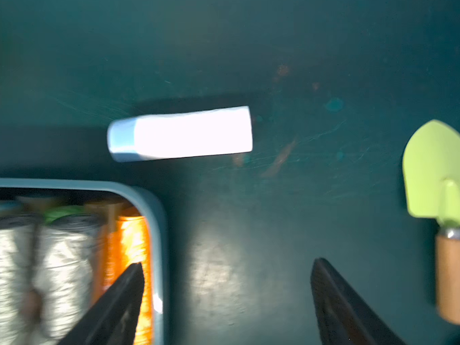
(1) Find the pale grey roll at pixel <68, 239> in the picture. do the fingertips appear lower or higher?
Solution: The fingertips are lower in the picture.
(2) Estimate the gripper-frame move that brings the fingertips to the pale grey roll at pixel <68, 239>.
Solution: Move the gripper 13.2 centimeters left, 6.1 centimeters down and 7.9 centimeters forward.
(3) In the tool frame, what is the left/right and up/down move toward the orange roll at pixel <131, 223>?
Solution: The sideways and vertical offset from the gripper's axis to the orange roll at pixel <131, 223> is 8.9 centimeters left and 7.1 centimeters down.
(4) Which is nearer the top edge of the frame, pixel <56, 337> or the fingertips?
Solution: The fingertips are nearer the top of the frame than pixel <56, 337>.
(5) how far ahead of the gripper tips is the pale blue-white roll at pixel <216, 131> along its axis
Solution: Approximately 15.4 centimeters.
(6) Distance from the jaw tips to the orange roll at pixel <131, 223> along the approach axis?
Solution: I'd say 10.7 centimeters.
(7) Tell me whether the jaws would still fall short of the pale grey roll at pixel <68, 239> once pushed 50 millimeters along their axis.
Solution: Yes.
